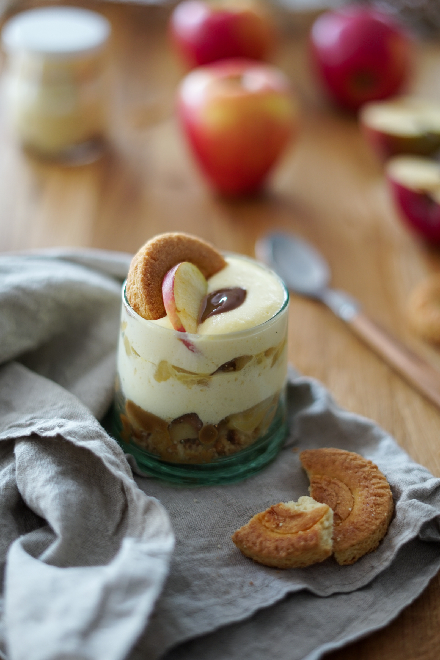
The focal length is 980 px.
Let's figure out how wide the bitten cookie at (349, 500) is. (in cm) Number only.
2.5
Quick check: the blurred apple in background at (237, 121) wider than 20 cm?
No.
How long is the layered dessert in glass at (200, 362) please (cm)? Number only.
9.8
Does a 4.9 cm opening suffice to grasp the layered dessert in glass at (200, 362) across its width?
No.
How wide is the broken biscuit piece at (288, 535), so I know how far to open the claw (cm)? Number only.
2.5
